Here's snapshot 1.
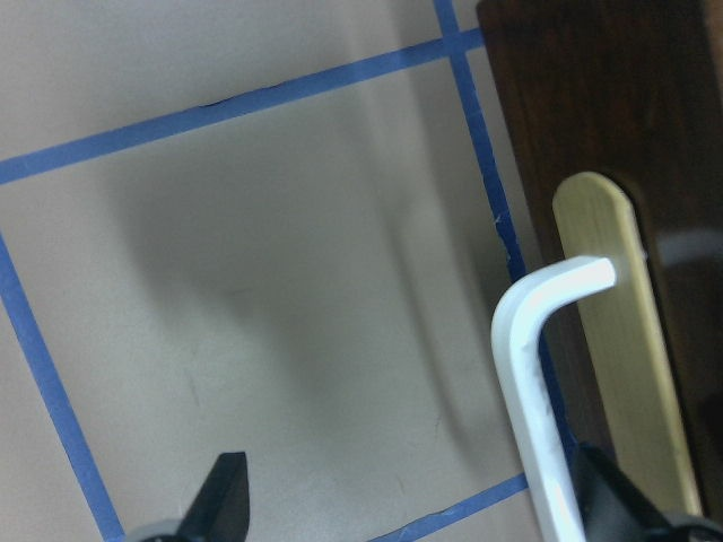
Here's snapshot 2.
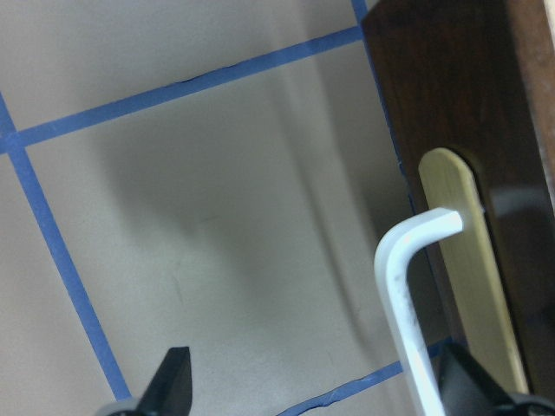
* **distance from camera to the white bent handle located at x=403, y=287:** 18.0 cm
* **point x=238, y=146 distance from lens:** 27.6 cm
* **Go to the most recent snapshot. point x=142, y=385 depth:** 28.8 cm
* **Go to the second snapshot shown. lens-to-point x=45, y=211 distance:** 25.9 cm
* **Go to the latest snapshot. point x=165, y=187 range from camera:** 27.1 cm
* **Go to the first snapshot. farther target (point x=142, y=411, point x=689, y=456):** point x=142, y=411
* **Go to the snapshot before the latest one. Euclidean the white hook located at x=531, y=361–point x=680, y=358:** 4.4 cm
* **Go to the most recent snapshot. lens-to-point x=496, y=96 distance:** 13.8 cm
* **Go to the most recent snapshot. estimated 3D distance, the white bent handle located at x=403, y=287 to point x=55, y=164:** 22.1 cm
